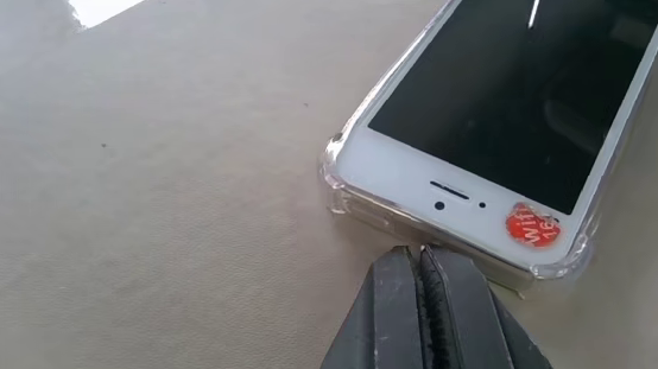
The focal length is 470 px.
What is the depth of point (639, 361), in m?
0.092
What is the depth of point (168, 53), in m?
0.136
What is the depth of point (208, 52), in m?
0.136
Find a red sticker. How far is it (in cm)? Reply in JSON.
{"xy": [535, 229], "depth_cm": 9.3}
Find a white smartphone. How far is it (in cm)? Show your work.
Location: (487, 134)
Edge pixels: (424, 30), (628, 119)
Size in the image = √((628 − 424)² + (119 − 30)²) = 223 px
Real size ≈ 5.5 cm
Distance = focal length × real size / size in the image = 470 × 5.5 / 223 = 11.6 cm
